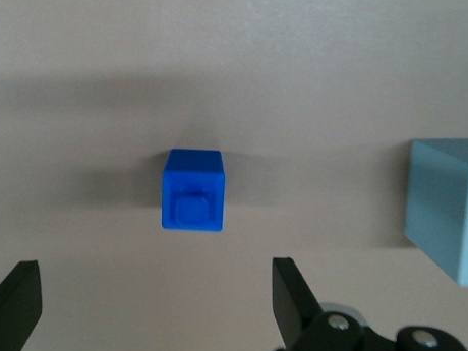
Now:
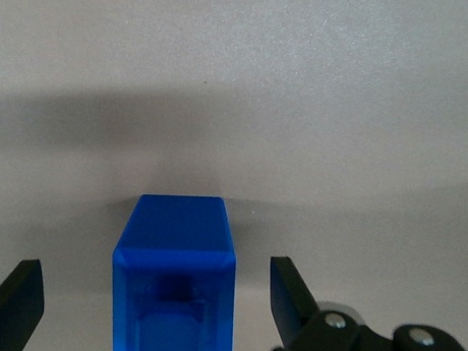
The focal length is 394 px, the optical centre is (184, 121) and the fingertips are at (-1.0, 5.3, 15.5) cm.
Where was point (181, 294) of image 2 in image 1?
[197, 193]
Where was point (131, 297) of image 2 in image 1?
[173, 193]
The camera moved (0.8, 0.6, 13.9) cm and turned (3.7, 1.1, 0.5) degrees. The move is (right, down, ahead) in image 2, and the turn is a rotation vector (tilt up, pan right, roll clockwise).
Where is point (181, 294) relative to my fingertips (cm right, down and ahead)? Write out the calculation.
In image 1: (197, 193)
Lens distortion: small
Corrected for the turn = (197, 193) rotated by (-3.7, -1.1, -0.5) degrees = (190, 220)
Shift in y = 220 − 294 = -74 px
Pixels from centre = 220 − 121 = 99 px
Depth = (focal length × move down − pixels from centre × move ahead) / shift = (394 × 0.6 − 99 × 13.9) / (-74) = (236.4 − 1376.1) / (-74) = -1139.7 / (-74) = 15.4 cm
Right of the camera = (x − centre x) × depth / focal length = (181 − 184) × 15.4 / 394 = -0.1 cm
Down from the camera = (y − centre y) × depth / focal length = (294 − 121) × 15.4 / 394 = 6.8 cm
From the fingertips = (right, down, depth) − fingertips = (-0.1, 6.8, 15.4) − (-1.0, 5.3, 15.5) = (0.9, 1.5, -0.1) cm
Between the fingers? maybe
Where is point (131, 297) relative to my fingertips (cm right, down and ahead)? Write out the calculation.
In image 1: (173, 193)
Lens distortion: small
Corrected for the turn = (173, 193) rotated by (-3.7, -1.1, -0.5) degrees = (166, 220)
Shift in y = 220 − 297 = -77 px
Pixels from centre = 220 − 121 = 99 px
Depth = (focal length × move down − pixels from centre × move ahead) / shift = (394 × 0.6 − 99 × 13.9) / (-77) = (236.4 − 1376.1) / (-77) = -1139.7 / (-77) = 14.8 cm
Right of the camera = (x − centre x) × depth / focal length = (131 − 184) × 14.8 / 394 = -2.0 cm
Down from the camera = (y − centre y) × depth / focal length = (297 − 121) × 14.8 / 394 = 6.6 cm
From the fingertips = (right, down, depth) − fingertips = (-2.0, 6.6, 14.8) − (-1.0, 5.3, 15.5) = (-1.0, 1.3, -0.7) cm
Between the fingers? maybe
